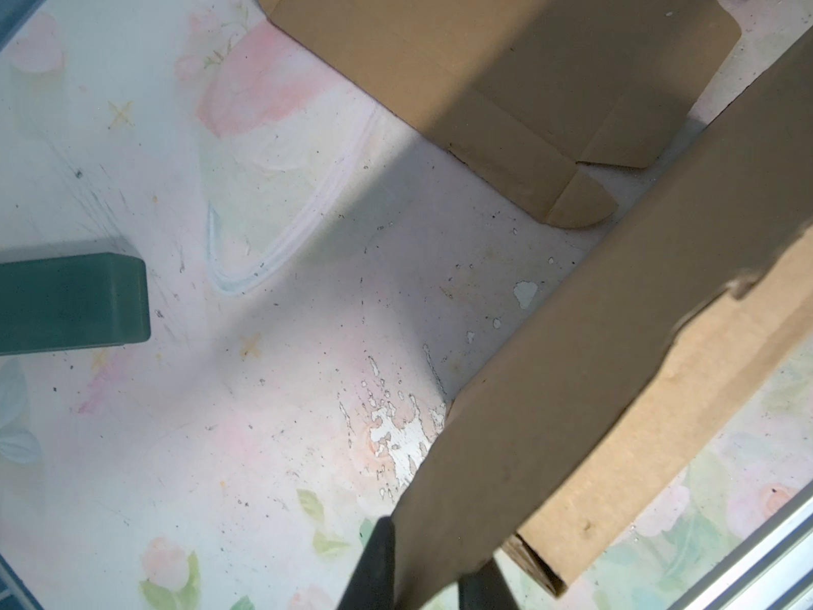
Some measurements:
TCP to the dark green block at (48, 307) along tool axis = 8 in
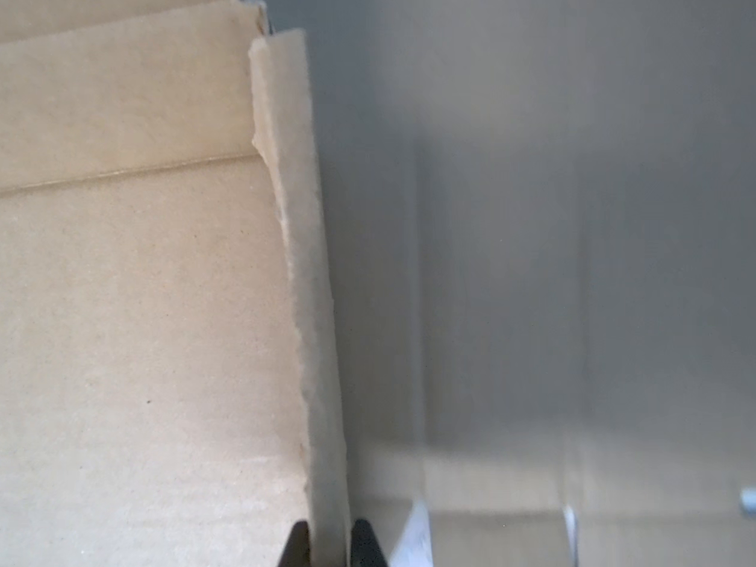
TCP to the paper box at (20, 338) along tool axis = 3 in
